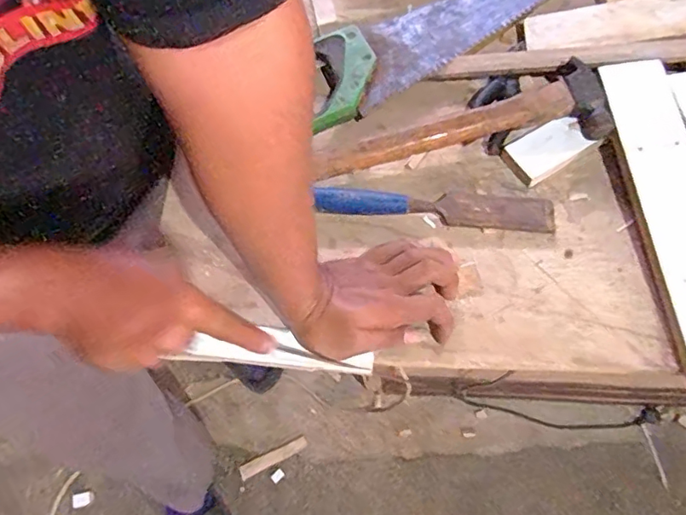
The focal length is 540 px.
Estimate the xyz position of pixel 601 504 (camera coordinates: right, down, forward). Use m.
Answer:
(0.523, 0.498, 1.049)

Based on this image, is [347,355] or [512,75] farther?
[512,75]

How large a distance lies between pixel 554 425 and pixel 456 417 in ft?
0.68

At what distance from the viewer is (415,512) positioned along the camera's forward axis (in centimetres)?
107.9

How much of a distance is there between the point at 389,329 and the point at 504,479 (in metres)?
0.81

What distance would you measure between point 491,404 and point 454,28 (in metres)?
0.81

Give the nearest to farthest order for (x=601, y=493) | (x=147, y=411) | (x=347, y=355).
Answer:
(x=347, y=355) < (x=601, y=493) < (x=147, y=411)

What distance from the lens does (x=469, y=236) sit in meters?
0.53

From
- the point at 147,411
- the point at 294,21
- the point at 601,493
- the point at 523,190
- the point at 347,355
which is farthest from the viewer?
the point at 147,411

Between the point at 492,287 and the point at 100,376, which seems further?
the point at 100,376

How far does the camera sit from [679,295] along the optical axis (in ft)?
1.52

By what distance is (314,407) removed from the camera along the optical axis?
118.6 cm

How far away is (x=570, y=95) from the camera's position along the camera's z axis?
538 millimetres

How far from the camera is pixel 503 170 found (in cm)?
55.6

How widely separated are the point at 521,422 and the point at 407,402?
0.812 feet

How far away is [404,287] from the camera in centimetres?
48.2

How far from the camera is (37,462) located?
47.68 inches

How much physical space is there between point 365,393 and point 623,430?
0.54m

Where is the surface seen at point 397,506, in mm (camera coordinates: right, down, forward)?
(115, 513, 1089)

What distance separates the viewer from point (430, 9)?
2.056 feet

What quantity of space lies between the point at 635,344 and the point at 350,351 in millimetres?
253

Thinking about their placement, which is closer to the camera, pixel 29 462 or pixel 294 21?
pixel 294 21

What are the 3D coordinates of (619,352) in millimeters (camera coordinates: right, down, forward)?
(247, 85, 464)
